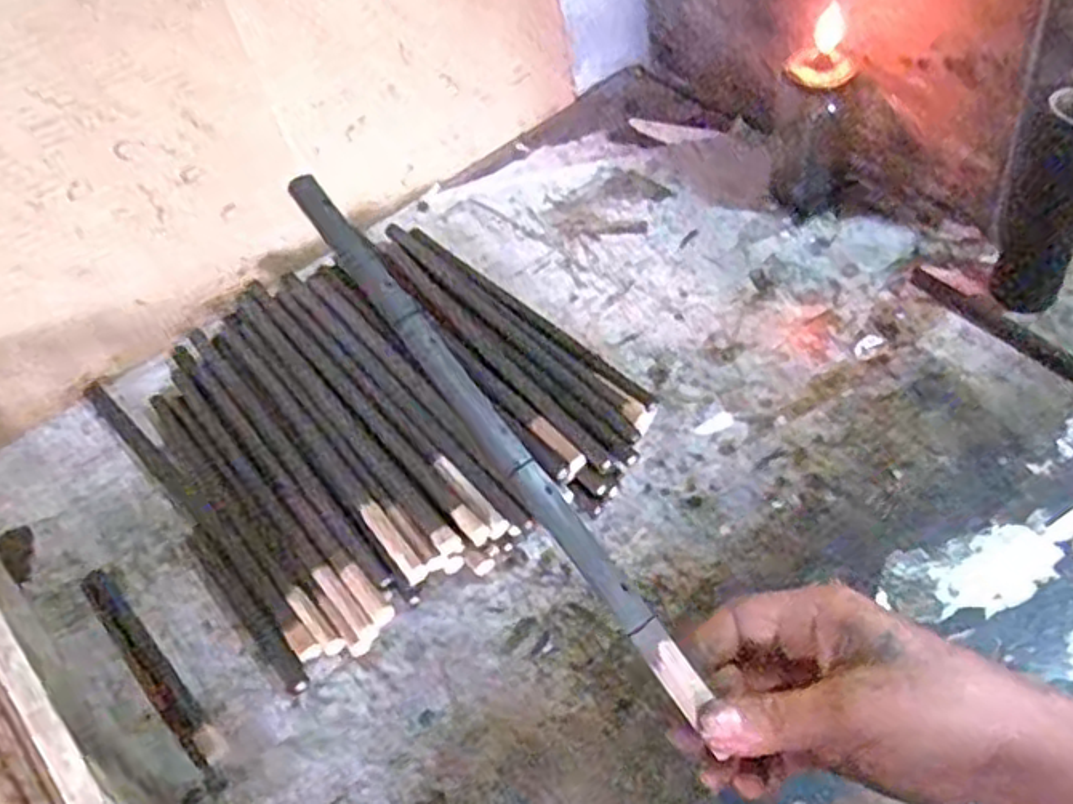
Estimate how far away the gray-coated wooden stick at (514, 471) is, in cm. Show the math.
Edge pixels: (297, 175), (700, 707)
Actual size ≈ 28.2 cm
Apparent size = √((700 − 297)² + (707 − 175)²) = 667 px
Focal length ≈ 910 px
Depth = focal length × actual size ÷ apparent size = 910 × 28.2 ÷ 667 = 38.5 cm
